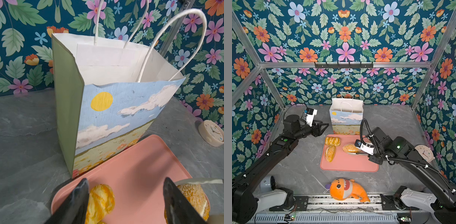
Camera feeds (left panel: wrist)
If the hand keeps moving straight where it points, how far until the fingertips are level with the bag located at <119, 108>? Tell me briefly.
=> The gripper's remaining advance to be level with the bag located at <119, 108> is 11.1 cm.
